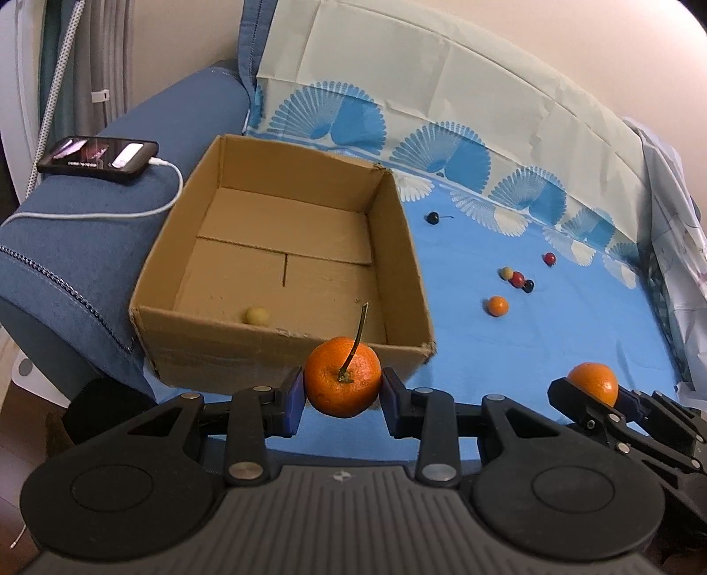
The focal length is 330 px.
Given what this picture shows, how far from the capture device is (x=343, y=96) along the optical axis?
2.084ft

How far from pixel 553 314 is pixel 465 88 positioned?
0.546 metres

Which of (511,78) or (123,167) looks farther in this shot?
(511,78)

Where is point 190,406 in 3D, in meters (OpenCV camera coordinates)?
(-0.045, 0.032, 0.084)

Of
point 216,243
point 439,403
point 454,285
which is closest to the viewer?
point 439,403

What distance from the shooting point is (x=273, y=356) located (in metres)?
0.282

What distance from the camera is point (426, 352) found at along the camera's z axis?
0.292 metres

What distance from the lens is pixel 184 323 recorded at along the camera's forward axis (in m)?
0.244

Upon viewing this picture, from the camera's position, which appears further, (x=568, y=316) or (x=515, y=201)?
(x=515, y=201)

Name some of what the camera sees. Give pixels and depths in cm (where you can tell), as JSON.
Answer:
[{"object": "stemmed mandarin", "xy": [343, 383], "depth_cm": 12.7}, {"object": "white cable", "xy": [132, 216]}, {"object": "dark cherry", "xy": [432, 218], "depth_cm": 65.3}, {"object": "cardboard box", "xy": [283, 354], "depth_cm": 27.9}, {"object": "red berry", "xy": [549, 258], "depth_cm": 69.7}, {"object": "small yellow fruit", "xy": [257, 315], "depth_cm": 36.9}]

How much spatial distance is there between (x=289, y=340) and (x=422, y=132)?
63.9cm

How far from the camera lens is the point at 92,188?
25.8cm

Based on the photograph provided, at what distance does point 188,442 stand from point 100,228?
0.281 m

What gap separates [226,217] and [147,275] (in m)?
0.229

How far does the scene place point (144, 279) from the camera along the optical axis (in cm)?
25.4

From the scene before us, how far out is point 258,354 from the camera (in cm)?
27.9

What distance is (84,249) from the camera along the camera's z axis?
227 millimetres

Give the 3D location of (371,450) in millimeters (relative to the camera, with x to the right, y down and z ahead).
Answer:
(30, 177, 348)
